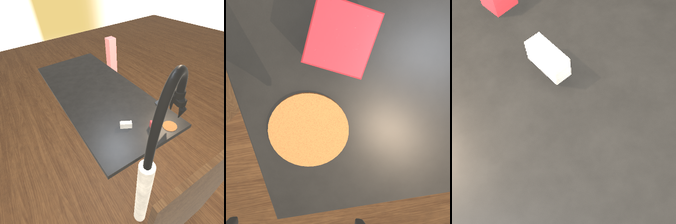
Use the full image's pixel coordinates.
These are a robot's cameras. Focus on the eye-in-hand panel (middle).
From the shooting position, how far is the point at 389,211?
1277 millimetres

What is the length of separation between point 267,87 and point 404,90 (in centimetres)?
14.5

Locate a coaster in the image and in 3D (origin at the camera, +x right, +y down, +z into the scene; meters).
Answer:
[308, 129], at (-0.033, 0.019, 0.214)

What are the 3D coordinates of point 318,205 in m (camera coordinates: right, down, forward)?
(-0.027, 0.124, 0.258)

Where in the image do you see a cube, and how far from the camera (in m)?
(341, 37), 0.142 m

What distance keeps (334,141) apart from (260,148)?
8.6cm

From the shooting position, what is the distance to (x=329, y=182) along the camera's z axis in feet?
0.809

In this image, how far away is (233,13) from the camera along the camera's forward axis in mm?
171

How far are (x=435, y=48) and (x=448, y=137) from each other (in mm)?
106

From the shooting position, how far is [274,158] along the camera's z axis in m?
0.226

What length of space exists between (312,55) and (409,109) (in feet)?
0.431

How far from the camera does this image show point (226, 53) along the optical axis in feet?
0.594

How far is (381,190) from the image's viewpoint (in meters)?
0.259

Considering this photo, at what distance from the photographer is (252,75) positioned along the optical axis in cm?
19.1

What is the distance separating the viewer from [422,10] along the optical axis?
0.189 meters

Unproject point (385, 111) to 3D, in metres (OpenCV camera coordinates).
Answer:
(0.052, 0.000, 0.221)

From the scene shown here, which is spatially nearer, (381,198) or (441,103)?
(441,103)
